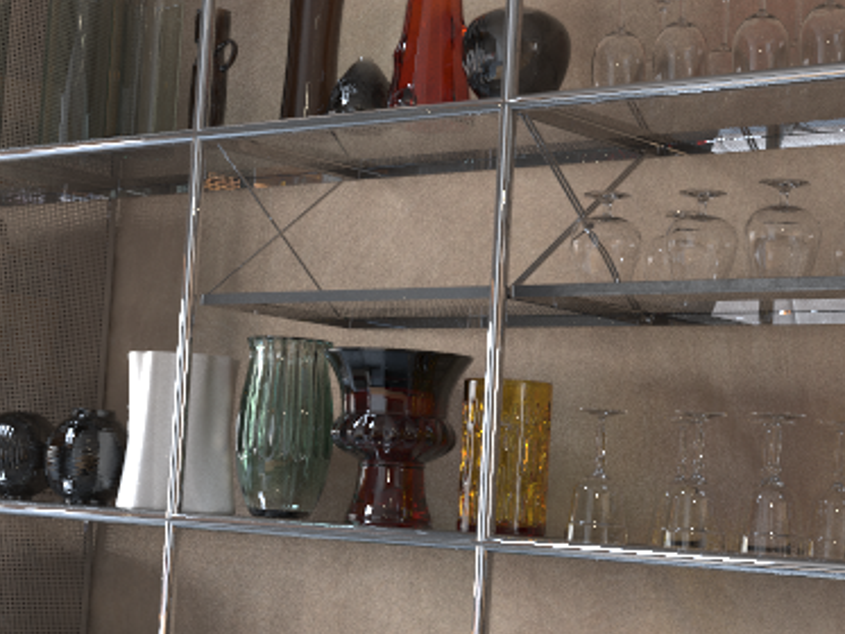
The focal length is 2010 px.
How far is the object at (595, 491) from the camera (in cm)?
257.7
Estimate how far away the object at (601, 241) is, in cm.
259.9
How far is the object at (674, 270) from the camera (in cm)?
272.1
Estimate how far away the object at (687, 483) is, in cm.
267.5
